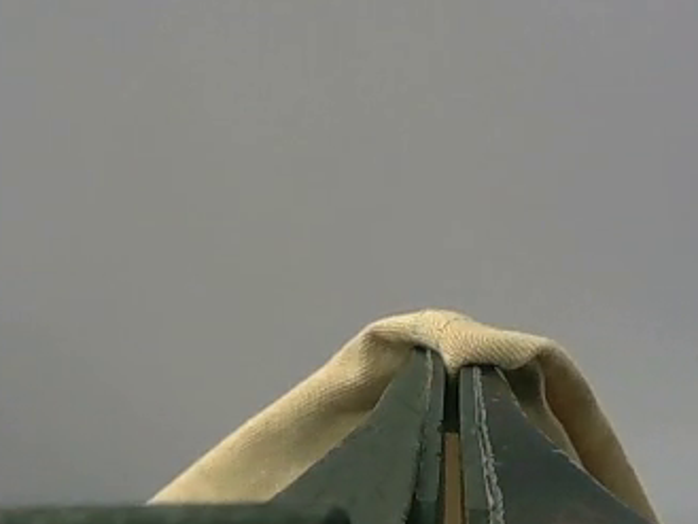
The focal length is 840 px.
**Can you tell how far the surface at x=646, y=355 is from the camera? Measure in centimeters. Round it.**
Maybe 79 centimeters.

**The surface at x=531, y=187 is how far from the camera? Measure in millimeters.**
Around 740 millimeters.

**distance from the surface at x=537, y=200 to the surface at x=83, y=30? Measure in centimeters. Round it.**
Looks like 42 centimeters.

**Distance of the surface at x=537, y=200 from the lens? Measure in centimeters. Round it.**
74 centimeters.

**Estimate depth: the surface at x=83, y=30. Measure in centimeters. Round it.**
Looks like 74 centimeters.

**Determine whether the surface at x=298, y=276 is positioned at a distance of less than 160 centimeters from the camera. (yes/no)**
yes

